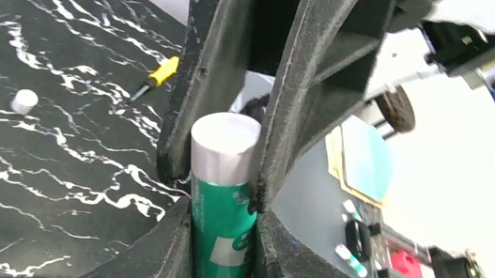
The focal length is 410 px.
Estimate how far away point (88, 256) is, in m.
0.43
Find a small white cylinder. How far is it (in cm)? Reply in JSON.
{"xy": [24, 100], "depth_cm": 43.7}
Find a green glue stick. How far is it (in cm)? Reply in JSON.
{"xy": [226, 131], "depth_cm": 10.6}
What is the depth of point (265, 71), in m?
0.17
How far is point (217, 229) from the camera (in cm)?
11.4
